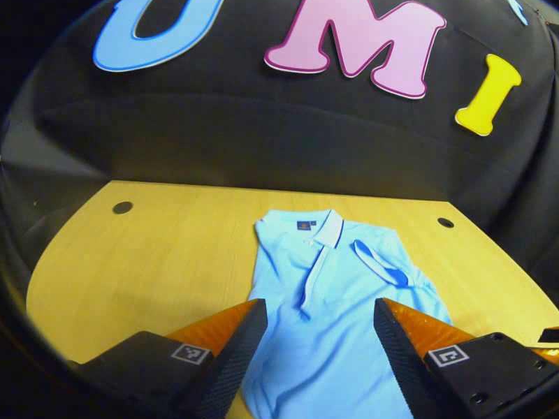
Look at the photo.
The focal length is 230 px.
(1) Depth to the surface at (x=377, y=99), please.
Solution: From the lens, the surface at (x=377, y=99) is about 14.8 inches away.
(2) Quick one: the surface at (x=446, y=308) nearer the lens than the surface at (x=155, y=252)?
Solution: Yes.
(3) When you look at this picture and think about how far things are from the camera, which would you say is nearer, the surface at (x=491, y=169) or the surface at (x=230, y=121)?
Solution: Of the two, the surface at (x=491, y=169) and the surface at (x=230, y=121), the one nearest the camera is the surface at (x=230, y=121).
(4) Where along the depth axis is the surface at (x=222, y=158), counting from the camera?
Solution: From the lens, the surface at (x=222, y=158) is about 18.7 inches away.
